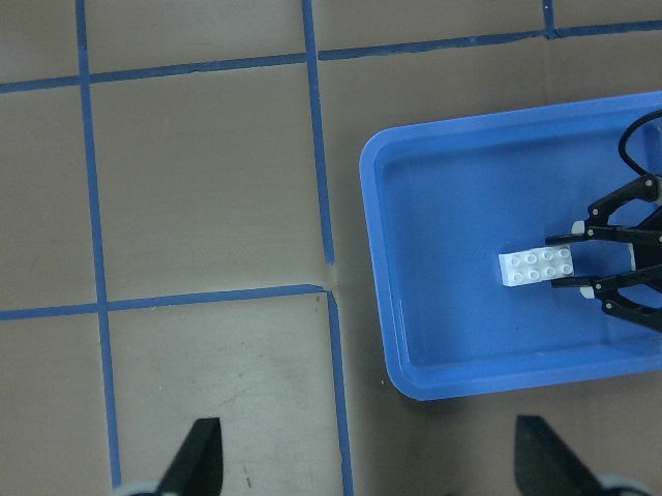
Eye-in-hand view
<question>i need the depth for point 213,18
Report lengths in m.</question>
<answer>0.501 meters</answer>
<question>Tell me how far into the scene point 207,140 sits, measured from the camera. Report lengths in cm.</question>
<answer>49.9 centimeters</answer>
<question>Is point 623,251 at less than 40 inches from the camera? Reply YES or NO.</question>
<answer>YES</answer>
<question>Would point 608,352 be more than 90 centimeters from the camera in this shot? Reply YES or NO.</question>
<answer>NO</answer>
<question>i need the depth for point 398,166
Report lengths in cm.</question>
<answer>49.1 centimeters</answer>
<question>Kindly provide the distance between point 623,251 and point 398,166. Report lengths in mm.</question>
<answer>242 millimeters</answer>
